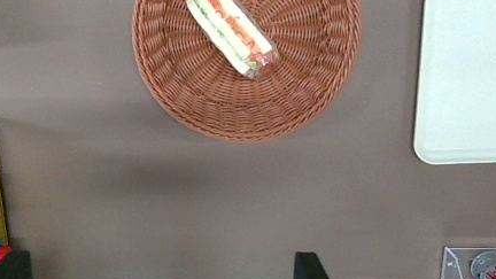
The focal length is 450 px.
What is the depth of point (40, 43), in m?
0.65
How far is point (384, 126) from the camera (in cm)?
65.1
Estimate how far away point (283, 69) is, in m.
0.62
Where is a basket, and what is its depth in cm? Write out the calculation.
Pixel: (173, 82)
Opposite edges: (132, 25), (361, 25)
Span in pixels = 361 - 132 = 229 px
True span ≈ 29.1 cm
Distance = focal length * true span / span in pixels = 450 * 29.1 / 229 = 57.2 cm
